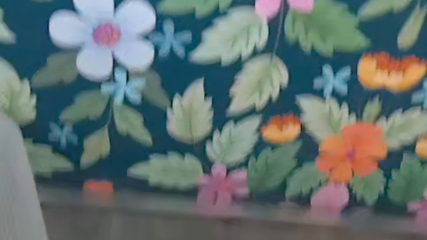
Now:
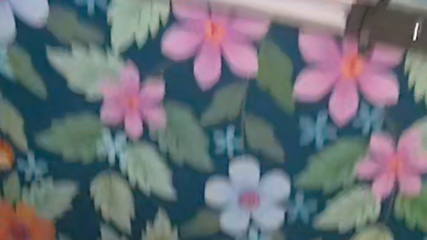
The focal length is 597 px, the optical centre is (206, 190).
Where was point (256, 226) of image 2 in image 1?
[122, 67]
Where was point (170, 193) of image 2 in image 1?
[6, 35]
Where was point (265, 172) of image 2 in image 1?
out of view
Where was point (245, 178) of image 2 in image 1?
[96, 8]
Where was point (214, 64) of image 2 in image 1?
out of view
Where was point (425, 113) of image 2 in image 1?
out of view
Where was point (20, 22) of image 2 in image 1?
out of view
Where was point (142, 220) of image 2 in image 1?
out of view
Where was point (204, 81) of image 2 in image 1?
out of view
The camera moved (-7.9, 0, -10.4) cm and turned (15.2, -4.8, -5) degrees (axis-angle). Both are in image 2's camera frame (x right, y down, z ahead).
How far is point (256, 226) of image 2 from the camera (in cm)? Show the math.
In image 1: (122, 67)
Lens distortion: small, but non-square pixels can throw off triangulation
Depth ≈ 63.9 cm
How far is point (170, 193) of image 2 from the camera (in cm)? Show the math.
In image 1: (6, 35)
Lens distortion: small, but non-square pixels can throw off triangulation
Depth ≈ 62.5 cm
